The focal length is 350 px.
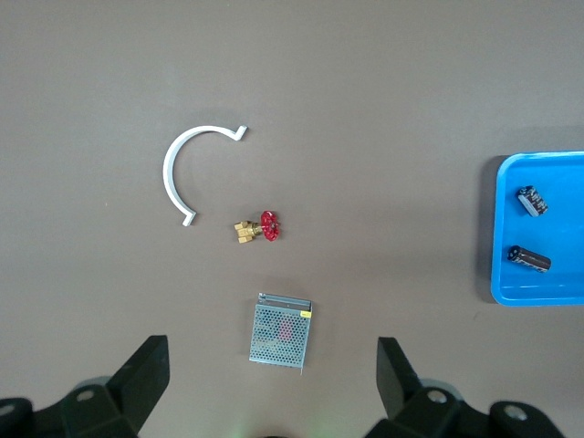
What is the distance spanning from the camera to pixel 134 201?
635mm

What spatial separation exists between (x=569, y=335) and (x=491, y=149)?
1.251 feet

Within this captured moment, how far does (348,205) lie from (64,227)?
0.521 m

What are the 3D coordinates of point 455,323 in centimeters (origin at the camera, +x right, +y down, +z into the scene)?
(29.9, 18.7, 65.4)

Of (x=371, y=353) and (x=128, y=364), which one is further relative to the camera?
(x=371, y=353)

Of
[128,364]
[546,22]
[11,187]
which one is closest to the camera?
[128,364]

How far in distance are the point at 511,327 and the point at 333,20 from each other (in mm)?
630

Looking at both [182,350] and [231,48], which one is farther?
[182,350]

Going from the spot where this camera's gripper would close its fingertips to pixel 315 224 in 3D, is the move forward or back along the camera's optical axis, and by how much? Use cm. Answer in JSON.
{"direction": "forward", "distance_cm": 46.7}

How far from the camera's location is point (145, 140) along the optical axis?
24.25 inches

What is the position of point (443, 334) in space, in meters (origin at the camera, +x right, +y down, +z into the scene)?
(0.277, 0.209, 0.658)

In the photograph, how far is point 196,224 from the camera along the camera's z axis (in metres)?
0.638

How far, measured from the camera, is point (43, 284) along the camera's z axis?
66.6 cm

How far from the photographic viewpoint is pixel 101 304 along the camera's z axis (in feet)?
2.195

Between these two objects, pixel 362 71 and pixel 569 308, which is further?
pixel 569 308

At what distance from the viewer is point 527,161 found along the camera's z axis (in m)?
0.578

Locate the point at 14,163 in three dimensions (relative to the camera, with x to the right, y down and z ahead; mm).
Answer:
(-504, -106, 629)

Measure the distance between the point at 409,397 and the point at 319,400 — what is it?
64.5 cm

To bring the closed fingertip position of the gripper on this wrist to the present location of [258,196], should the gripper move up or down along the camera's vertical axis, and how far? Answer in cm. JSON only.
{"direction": "up", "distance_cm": 10.9}

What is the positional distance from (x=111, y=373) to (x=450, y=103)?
80.4cm

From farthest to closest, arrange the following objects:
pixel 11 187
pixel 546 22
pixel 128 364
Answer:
pixel 11 187 → pixel 546 22 → pixel 128 364

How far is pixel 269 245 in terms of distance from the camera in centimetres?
64.0

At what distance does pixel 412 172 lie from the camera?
61.1 cm

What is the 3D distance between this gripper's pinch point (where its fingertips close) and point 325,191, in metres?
0.476

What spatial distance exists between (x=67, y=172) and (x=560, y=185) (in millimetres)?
866

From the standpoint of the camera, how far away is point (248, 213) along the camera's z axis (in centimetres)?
63.2

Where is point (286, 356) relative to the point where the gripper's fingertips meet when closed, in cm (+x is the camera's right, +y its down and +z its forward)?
(-0.4, 18.0, 47.8)
